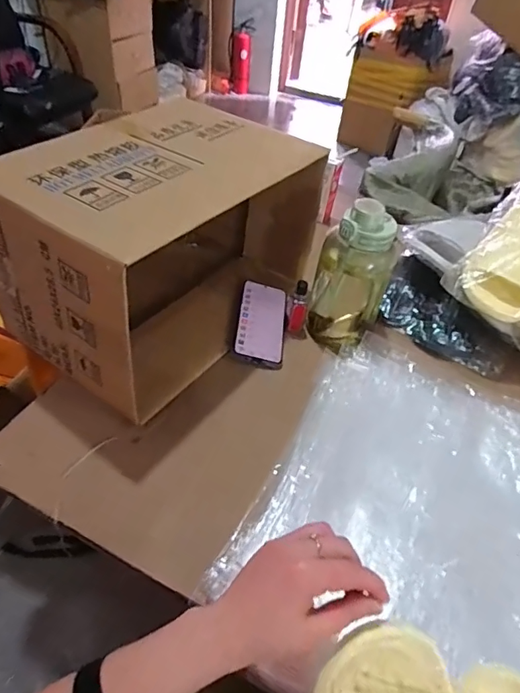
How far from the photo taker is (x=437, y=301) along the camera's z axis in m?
0.813

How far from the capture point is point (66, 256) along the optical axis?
50.8cm

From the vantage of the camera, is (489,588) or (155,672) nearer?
(155,672)

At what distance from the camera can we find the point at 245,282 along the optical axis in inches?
31.79

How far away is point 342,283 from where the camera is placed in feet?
2.369

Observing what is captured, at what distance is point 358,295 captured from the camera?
736 mm

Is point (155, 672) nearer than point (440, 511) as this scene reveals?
Yes

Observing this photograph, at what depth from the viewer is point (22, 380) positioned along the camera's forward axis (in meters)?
1.087

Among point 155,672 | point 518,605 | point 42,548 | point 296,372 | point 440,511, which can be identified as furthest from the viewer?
point 42,548

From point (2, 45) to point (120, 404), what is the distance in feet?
7.397

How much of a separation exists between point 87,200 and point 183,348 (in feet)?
0.903

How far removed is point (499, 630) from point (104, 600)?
92.4cm

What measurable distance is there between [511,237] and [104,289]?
0.594 m

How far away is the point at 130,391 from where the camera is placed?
58.8cm

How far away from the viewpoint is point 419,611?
469mm

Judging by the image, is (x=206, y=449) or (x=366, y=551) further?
(x=206, y=449)

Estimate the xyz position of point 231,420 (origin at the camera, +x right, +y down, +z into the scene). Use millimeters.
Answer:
(-38, 97, 625)

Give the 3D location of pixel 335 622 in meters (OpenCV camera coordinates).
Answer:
(0.057, 0.208, 0.363)

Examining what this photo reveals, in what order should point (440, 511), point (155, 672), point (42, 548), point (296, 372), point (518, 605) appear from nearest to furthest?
point (155, 672) < point (518, 605) < point (440, 511) < point (296, 372) < point (42, 548)

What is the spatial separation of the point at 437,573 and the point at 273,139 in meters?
0.603

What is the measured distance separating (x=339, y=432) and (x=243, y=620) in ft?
0.908

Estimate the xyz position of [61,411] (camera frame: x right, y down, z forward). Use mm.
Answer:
(-262, 86, 624)

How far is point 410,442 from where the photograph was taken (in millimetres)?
600
